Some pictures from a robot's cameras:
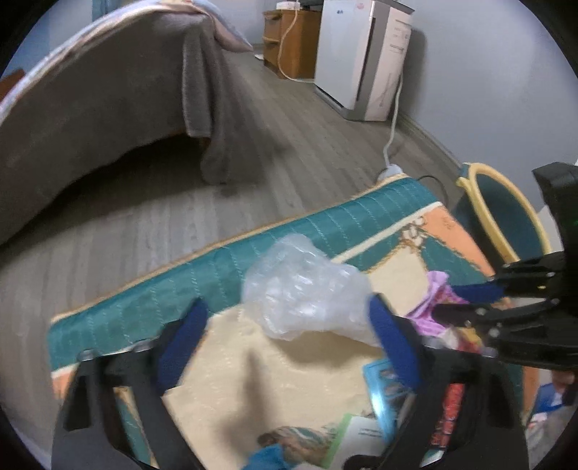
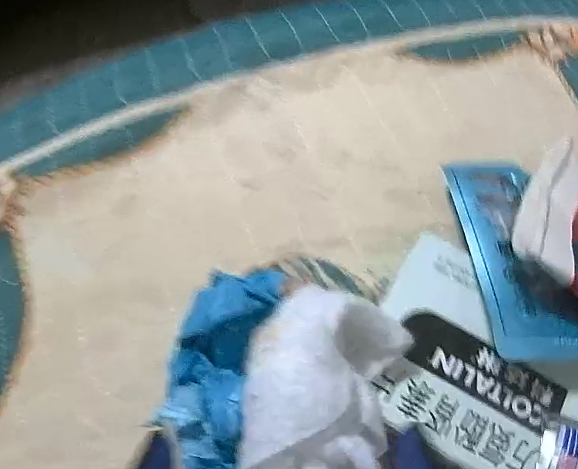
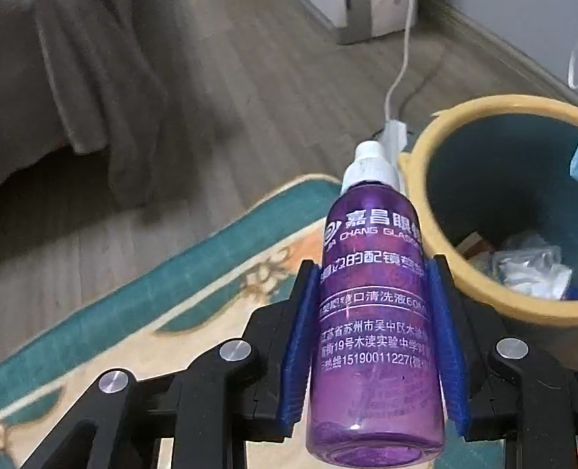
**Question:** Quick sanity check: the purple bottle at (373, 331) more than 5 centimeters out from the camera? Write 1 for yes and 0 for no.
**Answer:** 1

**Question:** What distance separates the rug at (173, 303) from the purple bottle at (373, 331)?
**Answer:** Approximately 27.5 centimeters

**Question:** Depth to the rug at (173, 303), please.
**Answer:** Approximately 34.1 centimeters

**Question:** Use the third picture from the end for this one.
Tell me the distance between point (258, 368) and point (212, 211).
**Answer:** Approximately 43.9 centimeters

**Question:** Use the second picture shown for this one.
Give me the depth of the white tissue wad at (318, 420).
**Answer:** Approximately 10.9 centimeters

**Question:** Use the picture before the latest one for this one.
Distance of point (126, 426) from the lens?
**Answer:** Approximately 15.4 centimeters

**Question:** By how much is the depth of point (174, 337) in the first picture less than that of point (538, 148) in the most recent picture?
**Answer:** 32.6 centimeters

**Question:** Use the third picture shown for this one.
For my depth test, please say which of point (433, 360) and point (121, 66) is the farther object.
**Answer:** Point (121, 66)

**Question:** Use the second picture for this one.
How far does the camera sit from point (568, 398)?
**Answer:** Approximately 13.5 centimeters

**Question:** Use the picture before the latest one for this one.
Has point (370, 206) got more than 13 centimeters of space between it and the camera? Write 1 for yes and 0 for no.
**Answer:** 1

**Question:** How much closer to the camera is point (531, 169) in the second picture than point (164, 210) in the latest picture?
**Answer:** 53.8 centimeters

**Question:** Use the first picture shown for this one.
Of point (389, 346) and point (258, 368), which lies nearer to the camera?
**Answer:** Point (389, 346)

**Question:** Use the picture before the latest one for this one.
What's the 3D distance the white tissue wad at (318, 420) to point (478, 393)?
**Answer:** Approximately 6.2 centimeters

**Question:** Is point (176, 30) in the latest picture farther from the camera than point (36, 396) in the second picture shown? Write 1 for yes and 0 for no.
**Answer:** 1

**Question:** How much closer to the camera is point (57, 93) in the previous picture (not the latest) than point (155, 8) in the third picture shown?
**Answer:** 113.9 centimeters

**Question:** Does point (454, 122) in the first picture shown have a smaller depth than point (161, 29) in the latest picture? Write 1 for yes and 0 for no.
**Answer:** 1

